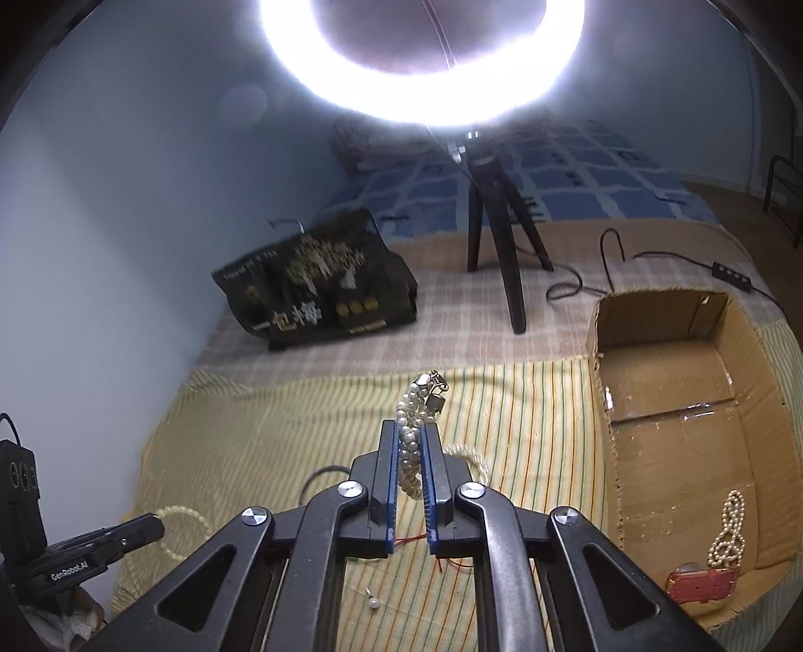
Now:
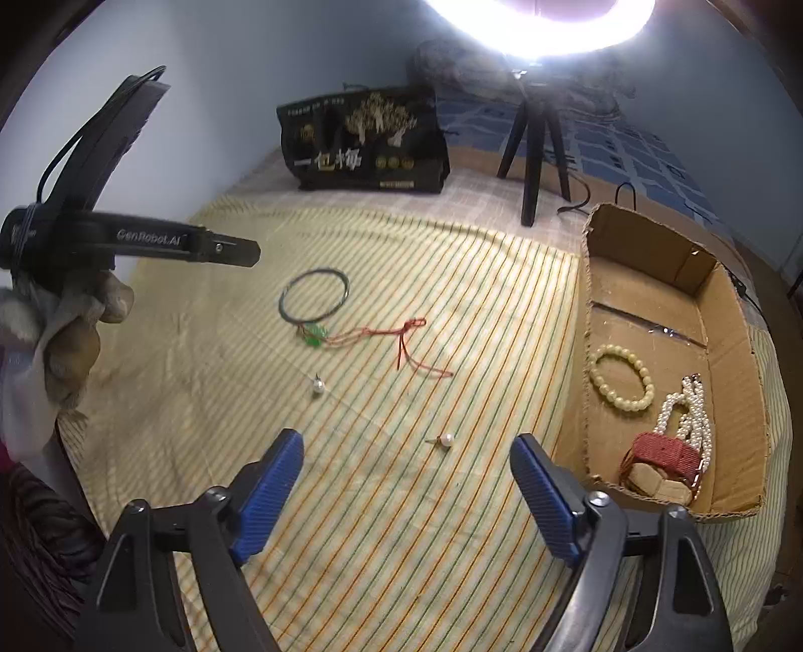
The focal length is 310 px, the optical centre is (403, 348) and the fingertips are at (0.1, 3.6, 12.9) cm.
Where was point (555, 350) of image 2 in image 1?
[588, 499]
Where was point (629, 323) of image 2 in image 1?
[656, 424]
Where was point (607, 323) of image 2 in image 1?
[635, 438]
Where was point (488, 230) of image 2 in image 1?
[484, 369]
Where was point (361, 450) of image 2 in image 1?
[431, 645]
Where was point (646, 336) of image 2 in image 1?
[675, 428]
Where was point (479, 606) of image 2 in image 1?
out of view
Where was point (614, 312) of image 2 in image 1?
[639, 421]
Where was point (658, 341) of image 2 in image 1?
[688, 427]
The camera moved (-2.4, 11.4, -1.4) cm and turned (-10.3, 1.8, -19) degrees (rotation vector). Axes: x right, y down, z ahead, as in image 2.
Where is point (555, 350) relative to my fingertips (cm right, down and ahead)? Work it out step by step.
In image 1: (588, 499)
Lens distortion: too large to triangulate
Depth ~ 21.9 cm
Right of the camera ~ 11.7 cm
Down from the camera ~ 0.2 cm
From the fingertips = (right, down, depth) - fingertips = (11.7, 0.2, 21.9) - (0.1, 3.6, 12.9) = (11.6, -3.4, 9.0) cm
Between the fingers? no
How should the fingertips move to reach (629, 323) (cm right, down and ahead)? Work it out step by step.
In image 1: (656, 424)
Lens distortion: too large to triangulate
Depth ~ 22.0 cm
Right of the camera ~ 19.9 cm
Down from the camera ~ -2.2 cm
From the fingertips = (right, down, depth) - fingertips = (19.9, -2.2, 22.0) - (0.1, 3.6, 12.9) = (19.8, -5.8, 9.1) cm
Between the fingers? no
